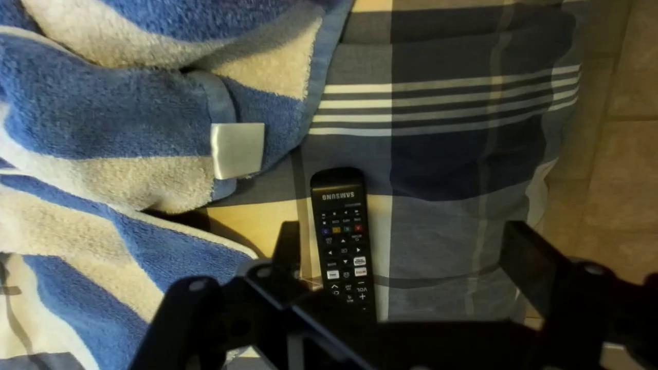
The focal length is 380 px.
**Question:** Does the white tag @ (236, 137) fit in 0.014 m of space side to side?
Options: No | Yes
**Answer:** No

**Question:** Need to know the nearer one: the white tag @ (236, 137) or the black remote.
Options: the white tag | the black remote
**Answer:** the white tag

